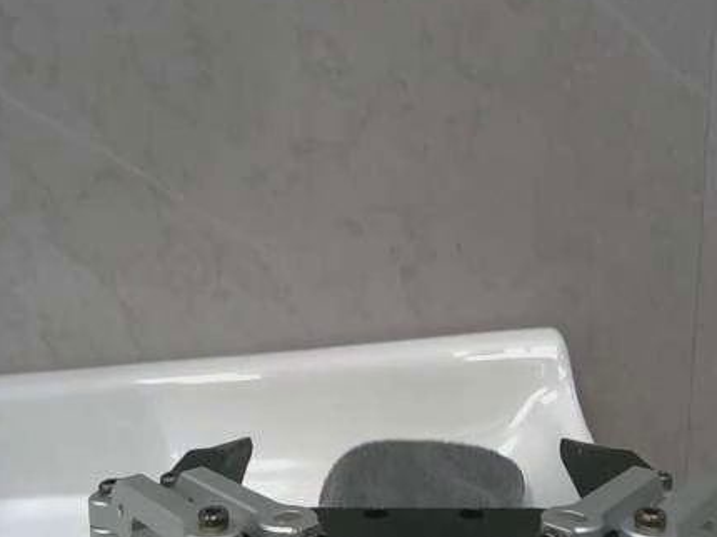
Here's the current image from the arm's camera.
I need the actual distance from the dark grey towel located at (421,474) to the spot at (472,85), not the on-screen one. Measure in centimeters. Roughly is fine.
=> 18
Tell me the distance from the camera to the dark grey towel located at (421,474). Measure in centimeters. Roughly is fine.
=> 27
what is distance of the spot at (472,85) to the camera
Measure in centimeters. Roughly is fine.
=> 31
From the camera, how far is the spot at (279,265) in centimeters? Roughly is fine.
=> 34
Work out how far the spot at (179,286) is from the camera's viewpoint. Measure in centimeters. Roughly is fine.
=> 34
